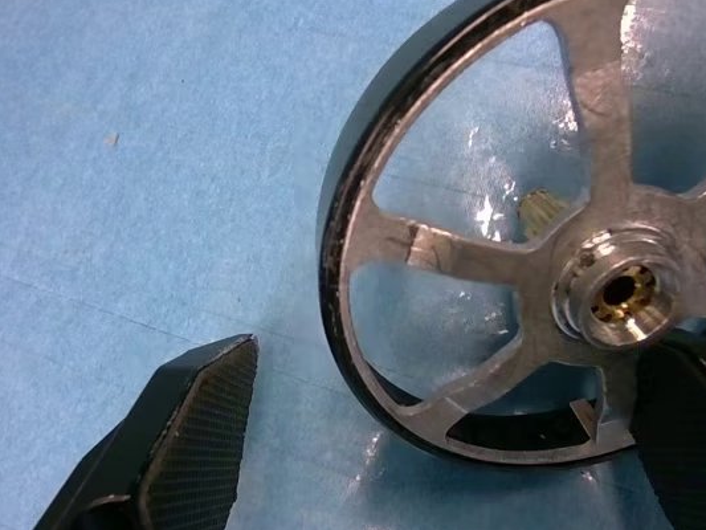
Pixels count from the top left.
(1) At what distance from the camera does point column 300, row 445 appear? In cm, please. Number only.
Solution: 11.6
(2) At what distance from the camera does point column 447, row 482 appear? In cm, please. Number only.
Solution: 10.9
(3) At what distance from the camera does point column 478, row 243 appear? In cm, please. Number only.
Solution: 7.5
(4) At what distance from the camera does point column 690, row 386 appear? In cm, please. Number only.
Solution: 7.3
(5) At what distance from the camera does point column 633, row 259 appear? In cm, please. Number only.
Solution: 7.3
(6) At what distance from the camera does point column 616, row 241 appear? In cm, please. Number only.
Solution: 7.4
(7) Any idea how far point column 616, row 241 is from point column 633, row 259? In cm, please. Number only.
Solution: 0.3
